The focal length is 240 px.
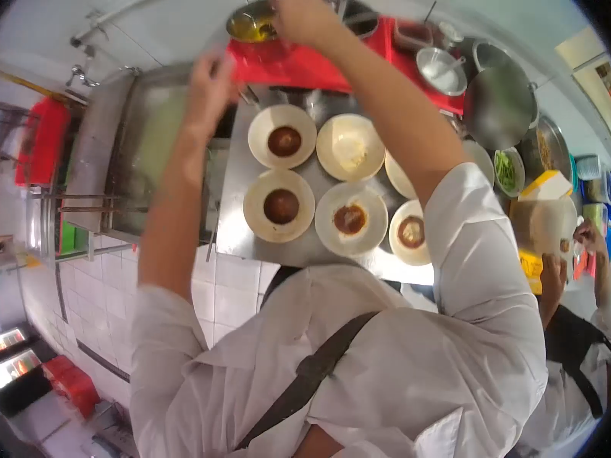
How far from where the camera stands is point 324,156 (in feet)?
1.634

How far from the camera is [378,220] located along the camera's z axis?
50.9 cm

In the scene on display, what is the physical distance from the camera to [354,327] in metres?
0.238

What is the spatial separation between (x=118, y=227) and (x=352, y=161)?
744 mm

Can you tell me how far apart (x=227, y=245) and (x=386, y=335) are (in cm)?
80.8

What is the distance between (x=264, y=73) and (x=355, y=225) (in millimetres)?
409

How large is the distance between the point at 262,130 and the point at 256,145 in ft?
0.133

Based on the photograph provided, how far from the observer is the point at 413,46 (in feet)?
1.089

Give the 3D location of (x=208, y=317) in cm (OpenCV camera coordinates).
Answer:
(-68.1, 63.3, 148.0)

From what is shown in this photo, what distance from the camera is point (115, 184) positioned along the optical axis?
1.883 feet

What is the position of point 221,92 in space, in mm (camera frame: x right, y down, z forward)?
(-112, -188, 268)

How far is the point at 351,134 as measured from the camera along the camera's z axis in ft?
1.724

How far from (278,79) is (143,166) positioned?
18.70 inches

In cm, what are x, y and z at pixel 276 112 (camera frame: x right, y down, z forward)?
(-6.7, -27.7, 50.5)

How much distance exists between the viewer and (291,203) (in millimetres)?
552

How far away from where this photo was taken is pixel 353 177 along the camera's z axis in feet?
1.727

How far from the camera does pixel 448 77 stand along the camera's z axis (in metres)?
0.349
